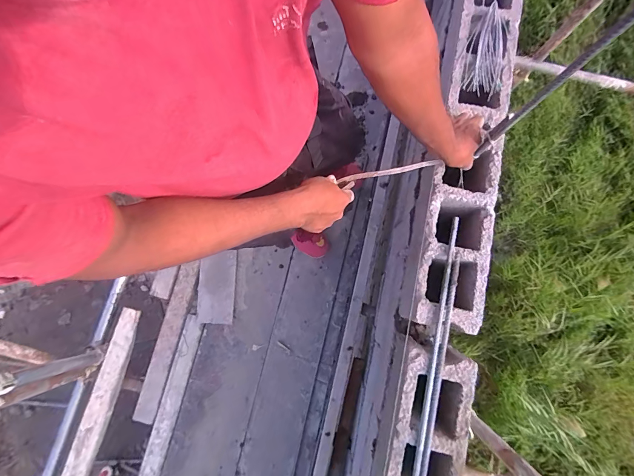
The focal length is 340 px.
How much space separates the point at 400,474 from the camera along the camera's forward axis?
59.8 cm

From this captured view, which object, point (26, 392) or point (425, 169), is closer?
point (425, 169)

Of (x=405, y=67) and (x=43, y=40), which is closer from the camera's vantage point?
(x=43, y=40)

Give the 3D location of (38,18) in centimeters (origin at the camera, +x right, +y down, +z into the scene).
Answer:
(-12.2, -9.7, 15.5)

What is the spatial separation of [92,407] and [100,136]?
164.1cm

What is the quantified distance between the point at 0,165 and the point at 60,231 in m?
0.095

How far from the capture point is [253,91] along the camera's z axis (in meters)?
0.300

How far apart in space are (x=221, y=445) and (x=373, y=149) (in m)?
1.347

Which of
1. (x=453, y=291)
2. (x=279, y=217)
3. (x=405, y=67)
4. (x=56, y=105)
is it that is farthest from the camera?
(x=453, y=291)

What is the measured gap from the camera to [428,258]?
655 mm

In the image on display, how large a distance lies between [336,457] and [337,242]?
843 mm

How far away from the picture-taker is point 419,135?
533 mm

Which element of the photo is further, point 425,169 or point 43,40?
point 425,169

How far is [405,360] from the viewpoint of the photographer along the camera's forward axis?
2.065 ft

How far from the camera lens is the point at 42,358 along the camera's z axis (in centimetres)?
161.2

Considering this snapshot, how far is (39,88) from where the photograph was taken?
176mm

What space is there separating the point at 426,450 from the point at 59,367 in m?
1.342

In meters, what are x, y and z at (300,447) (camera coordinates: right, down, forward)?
(-0.056, 0.793, 1.352)

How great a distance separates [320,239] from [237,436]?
825 millimetres

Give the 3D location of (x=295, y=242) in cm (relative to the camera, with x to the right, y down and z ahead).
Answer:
(-8.5, 1.5, 143.7)

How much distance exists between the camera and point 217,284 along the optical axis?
1454mm

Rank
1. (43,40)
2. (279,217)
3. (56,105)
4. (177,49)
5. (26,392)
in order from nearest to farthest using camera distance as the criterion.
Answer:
(43,40) → (56,105) → (177,49) → (279,217) → (26,392)

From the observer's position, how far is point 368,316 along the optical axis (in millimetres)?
1497
